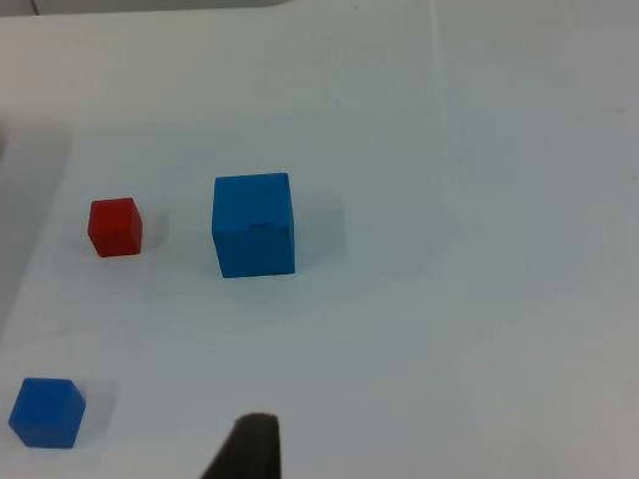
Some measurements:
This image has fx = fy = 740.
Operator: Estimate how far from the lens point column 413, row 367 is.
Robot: 44.6 centimeters
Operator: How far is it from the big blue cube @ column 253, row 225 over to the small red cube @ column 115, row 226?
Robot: 10.3 centimeters
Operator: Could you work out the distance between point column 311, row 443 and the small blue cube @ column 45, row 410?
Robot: 14.9 centimeters
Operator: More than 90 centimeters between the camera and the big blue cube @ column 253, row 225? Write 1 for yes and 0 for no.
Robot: 0
